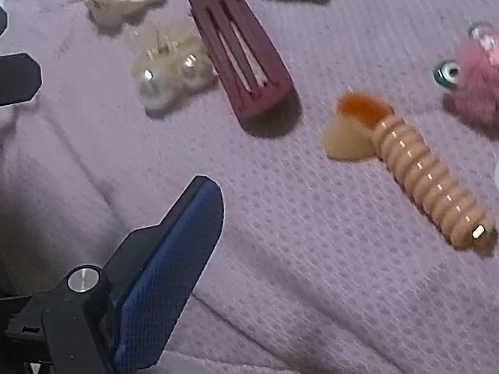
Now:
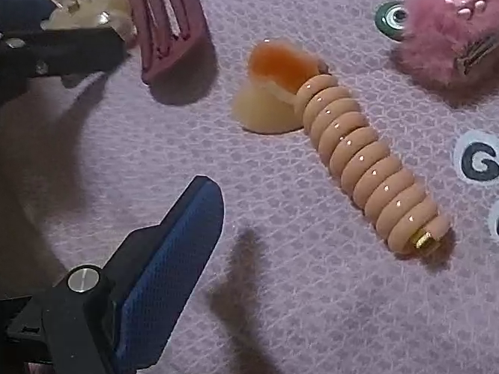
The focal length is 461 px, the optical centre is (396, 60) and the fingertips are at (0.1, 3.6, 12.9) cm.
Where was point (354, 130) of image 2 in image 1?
[422, 156]
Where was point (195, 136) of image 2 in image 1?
[288, 162]
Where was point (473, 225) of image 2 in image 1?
out of view
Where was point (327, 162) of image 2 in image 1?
[401, 181]
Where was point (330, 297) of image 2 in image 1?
[407, 279]
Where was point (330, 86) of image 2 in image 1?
[400, 124]
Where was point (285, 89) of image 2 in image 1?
[366, 127]
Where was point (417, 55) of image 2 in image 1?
[467, 101]
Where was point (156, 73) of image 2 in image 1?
[251, 112]
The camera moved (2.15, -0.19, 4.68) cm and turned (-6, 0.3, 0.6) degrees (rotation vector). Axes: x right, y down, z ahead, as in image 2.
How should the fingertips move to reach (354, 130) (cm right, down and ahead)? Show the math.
Same point in image 1: (422, 156)
Lens distortion: small
Corrected for the turn = (422, 156) rotated by (6, -0.3, -0.6) degrees = (420, 106)
Shift in x = 420 - 354 = 66 px
Pixels from centre = 420 - 396 = 24 px
Depth = (focal length * move right - pixels from centre * move ahead) / shift = (461 * 2.15 - 24 * 4.68) / 66 = (991.15 - 112.32) / 66 = 878.83 / 66 = 13.3 cm
Right of the camera = (x - centre x) * depth / focal length = (354 - 396) * 13.3 / 461 = -1.2 cm
Down from the camera = (y - centre y) * depth / focal length = (130 - 60) * 13.3 / 461 = 2.0 cm
Offset = (right, down, depth) - fingertips = (-1.2, 2.0, 13.3) - (0.1, 3.6, 12.9) = (-1.3, -1.6, 0.4) cm
Between the fingers? maybe
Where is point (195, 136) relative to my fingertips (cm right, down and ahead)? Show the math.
Same point in image 1: (288, 162)
Lens distortion: too large to triangulate
Estimated depth: about 14.5 cm
Right of the camera: about -6.8 cm
Down from the camera: about 2.6 cm
Offset = (right, down, depth) - fingertips = (-6.8, 2.6, 14.5) - (0.1, 3.6, 12.9) = (-6.9, -1.0, 1.6) cm
Between the fingers? no
